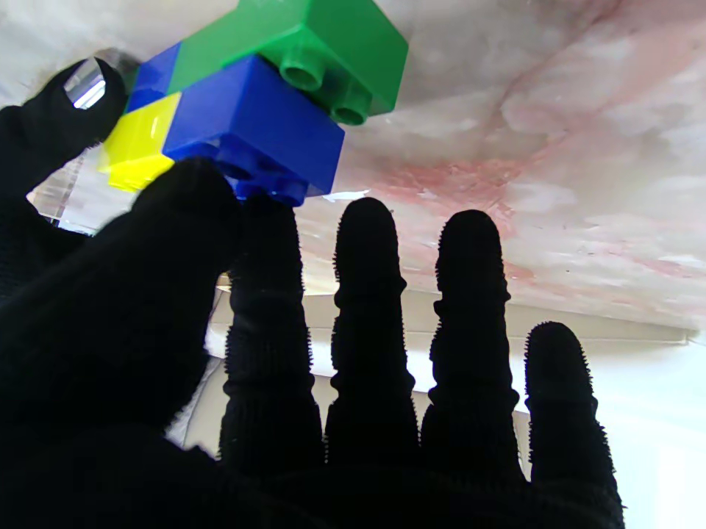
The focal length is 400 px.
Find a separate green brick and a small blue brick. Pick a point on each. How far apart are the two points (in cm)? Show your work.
Separate green brick: at (334, 45), depth: about 8.8 cm
Small blue brick: at (248, 123), depth: about 9.0 cm
Offset in the image plane: about 2.5 cm
Depth offset = 9.0 - 8.8 = 0.2 cm
Distance = sqrt(offset in the image plane^2 + depth offset^2) = sqrt(2.5^2 + 0.2^2) = 2.5 cm
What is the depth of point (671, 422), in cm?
38.7
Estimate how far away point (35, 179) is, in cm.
13.9
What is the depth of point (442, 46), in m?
0.103
